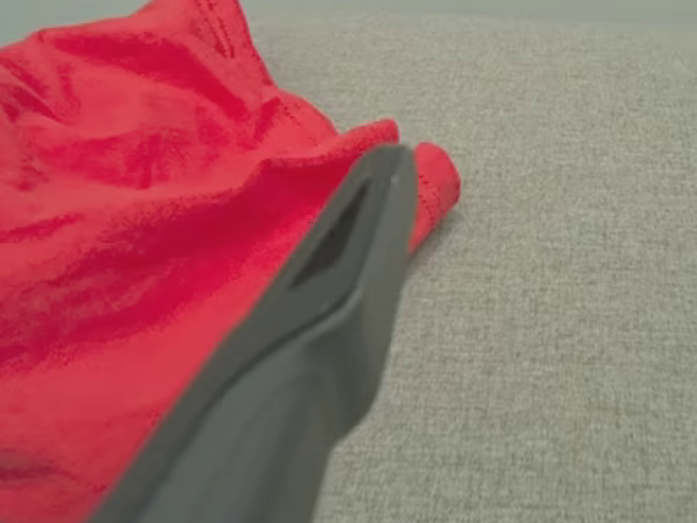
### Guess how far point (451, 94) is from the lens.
14.2 inches

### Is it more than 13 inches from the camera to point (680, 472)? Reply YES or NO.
NO

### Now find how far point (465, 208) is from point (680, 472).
4.7 inches

